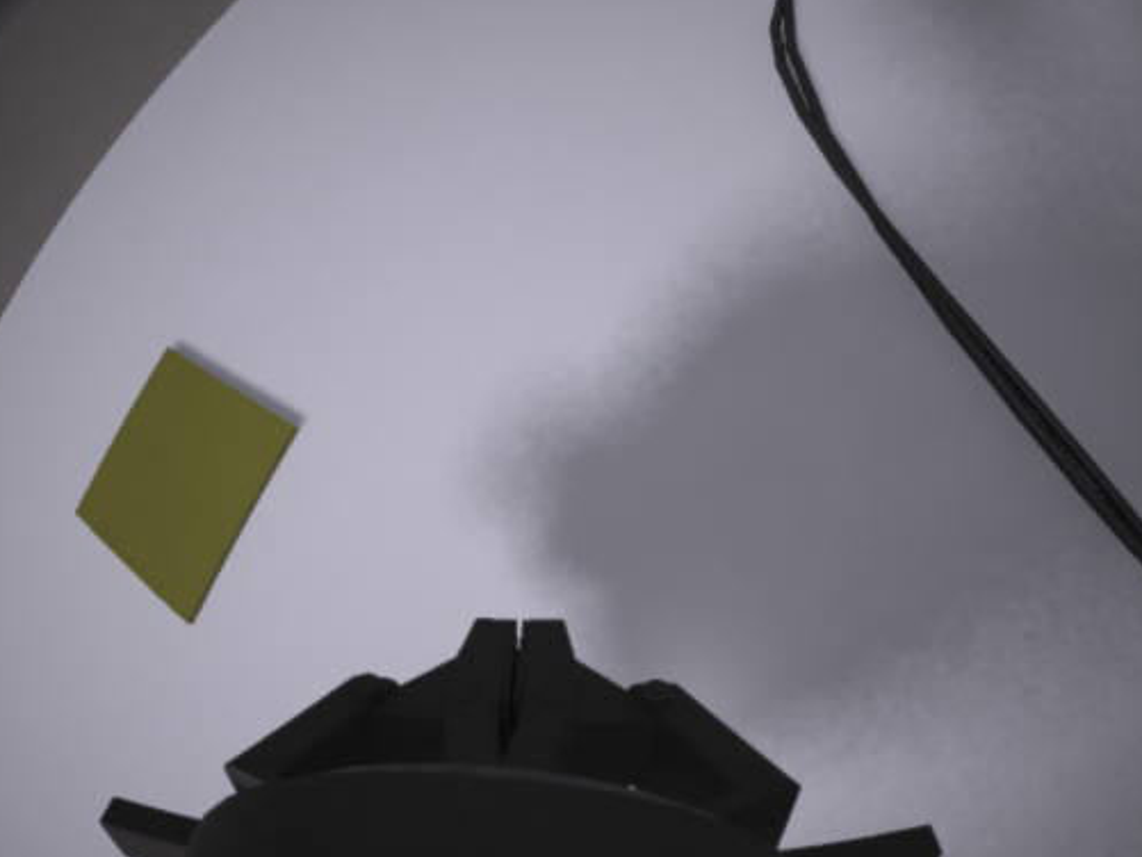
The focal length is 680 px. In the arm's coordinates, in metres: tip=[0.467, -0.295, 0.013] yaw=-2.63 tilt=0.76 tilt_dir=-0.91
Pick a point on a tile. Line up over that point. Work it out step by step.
Tile: at (183, 479)
Going straight down, the gripper lands at: (545, 654)
Offset right in the image ≈ -0.100 m
Offset up in the image ≈ 0.039 m
Image right, in the arm's axes = (cos(yaw), sin(yaw)) = (cos(-2.63), sin(-2.63)) = (-0.872, -0.490)
Image up, in the arm's axes = (-sin(yaw), cos(yaw)) = (0.490, -0.872)
Move = offset right × image right + offset up × image up = -0.100 × (-0.872, -0.490) + 0.039 × (0.490, -0.872) = (0.106, 0.015) m
Target = tip + move = (0.467, -0.295) + (0.106, 0.015) = (0.573, -0.280) m
Length of the move = √(0.106² + 0.015²) = 0.107 m
Lined up before moving (within 0.02 m)? 0.107 ≥ 0.02, so no
